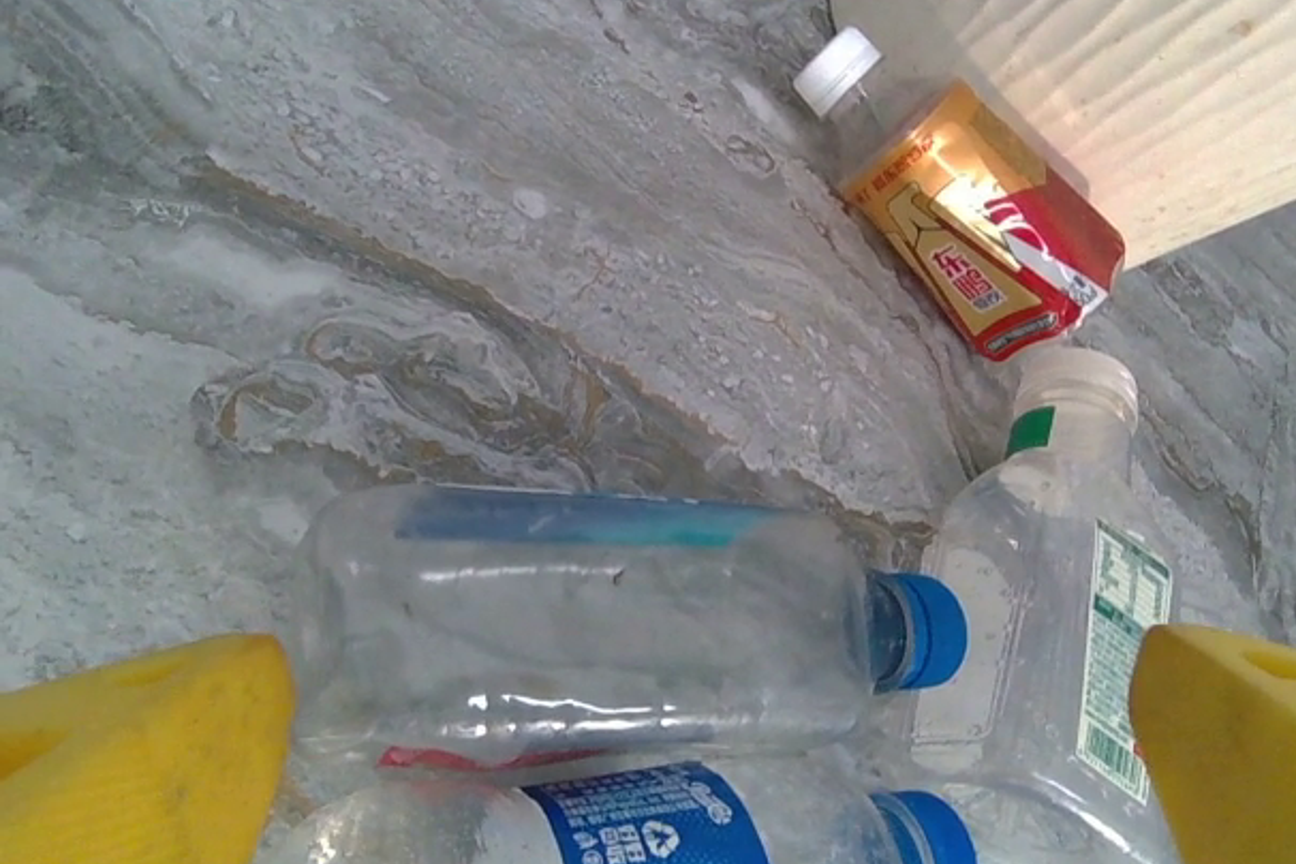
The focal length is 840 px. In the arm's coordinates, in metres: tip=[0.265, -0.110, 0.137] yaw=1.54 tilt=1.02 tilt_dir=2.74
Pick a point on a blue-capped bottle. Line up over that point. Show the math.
Blue-capped bottle: at (482, 629)
Where the gripper would land: (496, 718)
Error right in the picture ≈ -0.005 m
Error up in the picture ≈ 0.014 m
Picture right, in the arm's axes = (cos(yaw), sin(yaw)) = (cos(1.54), sin(1.54)) = (0.031, 1.000)
Picture up, in the arm's axes = (-sin(yaw), cos(yaw)) = (-1.000, 0.031)
Move = error right * picture right + error up * picture up = -0.005 * (0.031, 1.000) + 0.014 * (-1.000, 0.031) = (-0.014, -0.005) m
Target = tip + move = (0.265, -0.110) + (-0.014, -0.005) = (0.251, -0.115) m
Length of the move = sqrt((-0.014)^2 + (-0.005)^2) = 0.015 m
Lined up before moving (within 0.02 m)? 0.015 < 0.02, so yes
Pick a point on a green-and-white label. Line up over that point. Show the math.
Green-and-white label: at (1134, 584)
Where the gripper would land: (496, 718)
Error right in the picture ≈ 0.174 m
Error up in the picture ≈ 0.040 m
Picture right, in the arm's axes = (cos(yaw), sin(yaw)) = (cos(1.54), sin(1.54)) = (0.031, 1.000)
Picture up, in the arm's axes = (-sin(yaw), cos(yaw)) = (-1.000, 0.031)
Move = error right * picture right + error up * picture up = 0.174 * (0.031, 1.000) + 0.040 * (-1.000, 0.031) = (-0.035, 0.175) m
Target = tip + move = (0.265, -0.110) + (-0.035, 0.175) = (0.230, 0.065) m
Length of the move = sqrt((-0.035)^2 + 0.175^2) = 0.178 m
Lined up before moving (within 0.02 m)? 0.178 >= 0.02, so no
